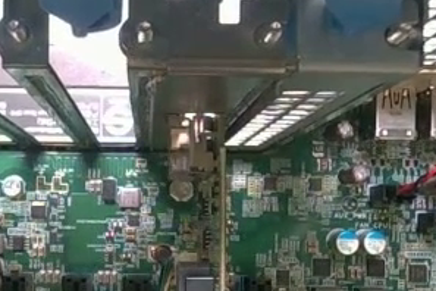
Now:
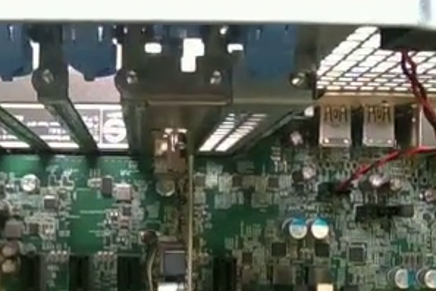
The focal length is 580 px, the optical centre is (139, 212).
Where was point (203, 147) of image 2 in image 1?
[231, 140]
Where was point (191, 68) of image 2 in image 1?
[234, 18]
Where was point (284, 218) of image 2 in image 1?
[328, 228]
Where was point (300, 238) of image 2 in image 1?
[349, 254]
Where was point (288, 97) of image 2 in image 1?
[379, 63]
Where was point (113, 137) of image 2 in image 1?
[117, 129]
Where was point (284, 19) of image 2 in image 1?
out of view
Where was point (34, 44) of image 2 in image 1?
out of view
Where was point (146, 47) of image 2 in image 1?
out of view
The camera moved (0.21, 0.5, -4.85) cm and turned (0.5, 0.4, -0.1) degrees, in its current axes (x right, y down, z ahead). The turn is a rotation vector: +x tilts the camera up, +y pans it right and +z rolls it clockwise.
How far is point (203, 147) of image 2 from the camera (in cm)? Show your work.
In image 1: (231, 140)
Lens distortion: small
With the camera's turn undone = (231, 140) rotated by (-0.5, -0.4, 0.1) degrees = (227, 145)
Parallax in x = 227 − 203 = 24 px
Pixels from centre = 227 − 139 = 88 px
Depth = (focal length × move right − pixels from centre × move ahead) / parallax = (580 × 0.21 − 88 × (-4.85)) / 24 = (121.8 − (-426.8)) / 24 = 548.6 / 24 = 22.9 cm
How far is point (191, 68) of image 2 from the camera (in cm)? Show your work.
In image 1: (234, 18)
Lens distortion: small
With the camera's turn undone = (234, 18) rotated by (-0.5, -0.4, 0.1) degrees = (230, 24)
Parallax in y = 24 − 68 = -44 px
Pixels from centre = 24 − 212 = -188 px
Depth = (focal length × move down − pixels from centre × move ahead) / parallax = (580 × 0.5 − (-188) × (-4.85)) / (-44) = (290 − 911.8) / (-44) = -621.8 / (-44) = 14.1 cm
